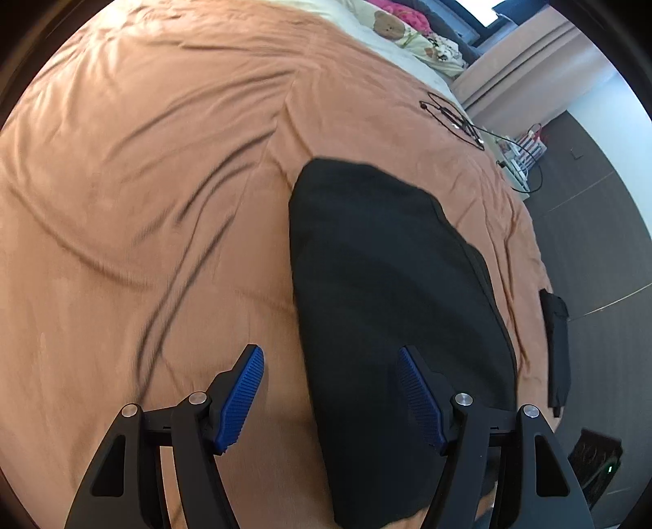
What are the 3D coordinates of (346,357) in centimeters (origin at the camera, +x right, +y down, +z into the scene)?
(0.9, 3.7, 11.9)

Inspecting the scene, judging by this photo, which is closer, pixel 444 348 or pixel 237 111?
pixel 444 348

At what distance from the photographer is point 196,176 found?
0.14 metres

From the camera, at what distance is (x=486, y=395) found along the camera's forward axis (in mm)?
129

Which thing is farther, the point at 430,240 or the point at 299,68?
the point at 299,68

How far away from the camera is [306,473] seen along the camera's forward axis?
112 mm

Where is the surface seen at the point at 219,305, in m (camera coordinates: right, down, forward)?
(-0.058, 0.013, 0.126)

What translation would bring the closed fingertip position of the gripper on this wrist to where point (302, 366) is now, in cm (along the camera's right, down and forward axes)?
(-1.4, 1.4, 0.6)

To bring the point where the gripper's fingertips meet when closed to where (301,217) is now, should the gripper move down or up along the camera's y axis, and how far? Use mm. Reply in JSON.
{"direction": "up", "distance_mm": 73}

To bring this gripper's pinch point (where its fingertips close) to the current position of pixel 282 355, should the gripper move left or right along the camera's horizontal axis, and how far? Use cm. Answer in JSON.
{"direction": "left", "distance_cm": 2.5}

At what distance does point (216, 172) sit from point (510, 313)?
1.338 feet

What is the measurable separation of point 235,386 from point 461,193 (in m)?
0.39

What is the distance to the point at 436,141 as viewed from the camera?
35.8cm

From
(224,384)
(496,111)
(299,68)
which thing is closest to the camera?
(224,384)

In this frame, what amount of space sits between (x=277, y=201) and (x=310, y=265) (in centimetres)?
6.3

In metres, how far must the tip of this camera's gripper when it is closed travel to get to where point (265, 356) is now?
0.03

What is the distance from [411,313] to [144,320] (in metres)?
0.14

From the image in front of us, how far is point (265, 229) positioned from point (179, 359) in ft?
0.31

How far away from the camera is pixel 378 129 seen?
277 millimetres

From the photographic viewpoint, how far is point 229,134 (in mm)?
167

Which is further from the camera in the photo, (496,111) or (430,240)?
(496,111)

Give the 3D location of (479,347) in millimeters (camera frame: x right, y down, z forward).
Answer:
(99, 43, 138)

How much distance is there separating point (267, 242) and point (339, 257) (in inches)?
1.90

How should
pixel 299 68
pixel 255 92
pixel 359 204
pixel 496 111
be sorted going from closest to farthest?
pixel 359 204 < pixel 255 92 < pixel 299 68 < pixel 496 111

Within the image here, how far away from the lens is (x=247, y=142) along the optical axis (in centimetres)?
17.3

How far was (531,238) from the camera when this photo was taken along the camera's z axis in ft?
1.52

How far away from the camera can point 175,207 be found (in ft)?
0.42
